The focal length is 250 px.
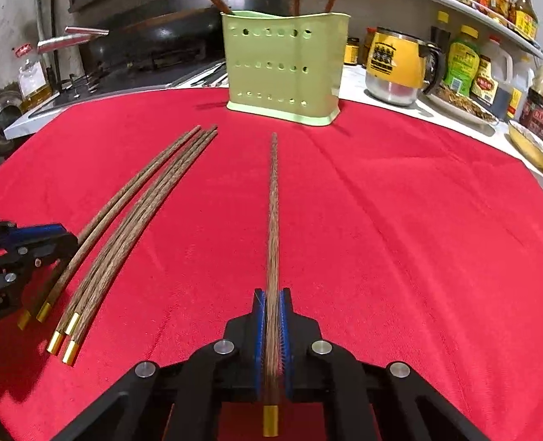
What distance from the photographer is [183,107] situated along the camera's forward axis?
1.066ft

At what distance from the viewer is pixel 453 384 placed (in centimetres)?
9.0

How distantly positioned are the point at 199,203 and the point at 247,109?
0.573 ft

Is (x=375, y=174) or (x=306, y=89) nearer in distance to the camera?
(x=375, y=174)

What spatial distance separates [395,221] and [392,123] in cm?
19.7

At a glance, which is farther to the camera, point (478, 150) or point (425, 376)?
point (478, 150)

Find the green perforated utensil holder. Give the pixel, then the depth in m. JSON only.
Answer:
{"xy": [284, 65], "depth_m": 0.241}

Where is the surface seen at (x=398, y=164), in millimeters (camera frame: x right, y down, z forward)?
(126, -58, 227)

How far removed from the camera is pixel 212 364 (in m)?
0.06

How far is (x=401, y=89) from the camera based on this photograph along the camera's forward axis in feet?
1.11

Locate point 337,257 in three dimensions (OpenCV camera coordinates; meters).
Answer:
(0.041, 0.022, 0.152)

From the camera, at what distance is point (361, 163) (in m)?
0.23

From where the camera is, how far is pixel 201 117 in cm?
29.5

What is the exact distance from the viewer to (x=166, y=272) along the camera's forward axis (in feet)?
0.47

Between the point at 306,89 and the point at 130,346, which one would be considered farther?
the point at 306,89

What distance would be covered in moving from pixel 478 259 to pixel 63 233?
1.027ft

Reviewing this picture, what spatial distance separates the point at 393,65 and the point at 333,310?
385mm

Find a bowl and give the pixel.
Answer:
(535, 147)

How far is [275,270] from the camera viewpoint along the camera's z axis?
0.14 m

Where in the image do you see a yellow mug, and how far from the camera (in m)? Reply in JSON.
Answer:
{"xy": [399, 65], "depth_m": 0.309}
